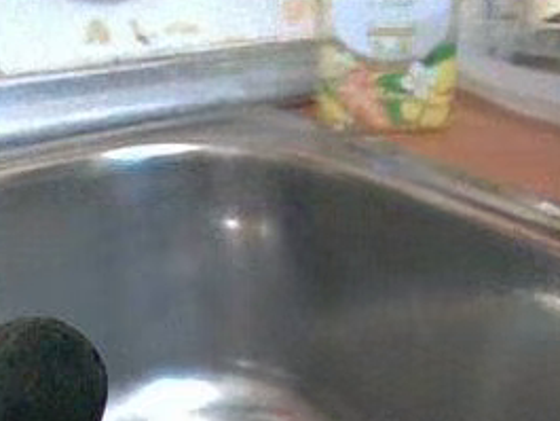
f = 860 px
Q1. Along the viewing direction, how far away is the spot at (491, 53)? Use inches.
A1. Roughly 21.5 inches

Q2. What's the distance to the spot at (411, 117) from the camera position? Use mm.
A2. Roughly 471 millimeters

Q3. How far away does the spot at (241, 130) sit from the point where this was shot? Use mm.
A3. Roughly 459 millimeters

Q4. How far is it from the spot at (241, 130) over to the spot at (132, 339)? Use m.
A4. Roughly 0.125 meters

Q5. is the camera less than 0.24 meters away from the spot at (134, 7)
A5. No

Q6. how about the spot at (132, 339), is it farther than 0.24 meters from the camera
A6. Yes

